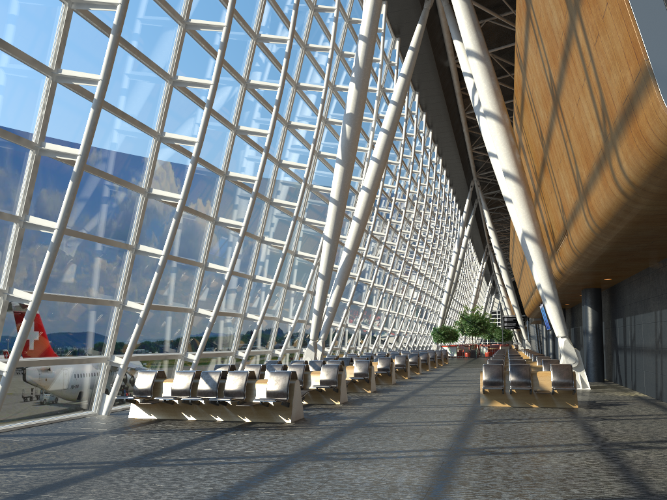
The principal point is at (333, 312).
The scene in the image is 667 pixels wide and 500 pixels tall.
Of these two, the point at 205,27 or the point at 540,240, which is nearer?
the point at 205,27

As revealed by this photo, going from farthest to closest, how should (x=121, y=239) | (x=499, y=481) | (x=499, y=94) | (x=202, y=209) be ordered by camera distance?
1. (x=499, y=94)
2. (x=202, y=209)
3. (x=121, y=239)
4. (x=499, y=481)

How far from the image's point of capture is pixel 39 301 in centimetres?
847

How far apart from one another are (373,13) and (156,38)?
24.7 ft

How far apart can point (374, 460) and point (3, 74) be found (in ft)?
23.5

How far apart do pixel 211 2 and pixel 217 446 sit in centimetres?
925

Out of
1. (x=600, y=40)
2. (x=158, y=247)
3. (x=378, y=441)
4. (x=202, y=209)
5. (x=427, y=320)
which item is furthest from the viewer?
(x=427, y=320)

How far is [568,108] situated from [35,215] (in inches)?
329

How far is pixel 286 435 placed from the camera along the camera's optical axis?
848 cm

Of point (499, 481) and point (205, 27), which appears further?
point (205, 27)

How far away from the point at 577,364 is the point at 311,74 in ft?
37.4

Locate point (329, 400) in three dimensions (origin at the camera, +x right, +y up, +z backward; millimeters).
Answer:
(-80, -1967, -12771)

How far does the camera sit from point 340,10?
714 inches

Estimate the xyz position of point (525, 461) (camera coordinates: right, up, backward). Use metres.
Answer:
(2.16, -1.68, -6.46)

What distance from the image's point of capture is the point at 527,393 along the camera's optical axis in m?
11.9

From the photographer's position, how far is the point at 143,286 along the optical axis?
11850mm

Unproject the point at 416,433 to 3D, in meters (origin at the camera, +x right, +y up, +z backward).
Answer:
(1.22, -1.79, -8.47)

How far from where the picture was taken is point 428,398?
45.0ft

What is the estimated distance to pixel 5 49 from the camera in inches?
304

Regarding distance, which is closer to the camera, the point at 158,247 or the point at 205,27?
the point at 205,27

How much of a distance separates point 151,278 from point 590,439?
879 cm

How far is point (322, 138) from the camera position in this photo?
1917cm

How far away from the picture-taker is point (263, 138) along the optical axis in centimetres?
1529
